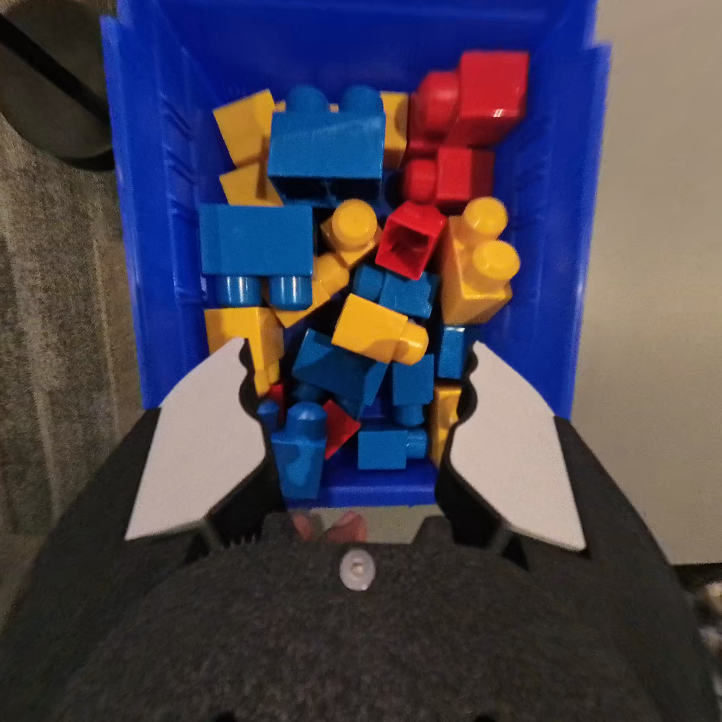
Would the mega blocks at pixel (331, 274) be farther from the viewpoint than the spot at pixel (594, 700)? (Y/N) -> Y
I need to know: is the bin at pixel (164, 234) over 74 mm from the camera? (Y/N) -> Y
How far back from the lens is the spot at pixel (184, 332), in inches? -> 6.6 in
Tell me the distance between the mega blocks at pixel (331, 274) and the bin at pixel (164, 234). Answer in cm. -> 9.8 cm
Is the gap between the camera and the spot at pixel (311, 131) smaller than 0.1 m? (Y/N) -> N
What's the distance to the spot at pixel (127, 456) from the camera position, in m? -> 0.071 m
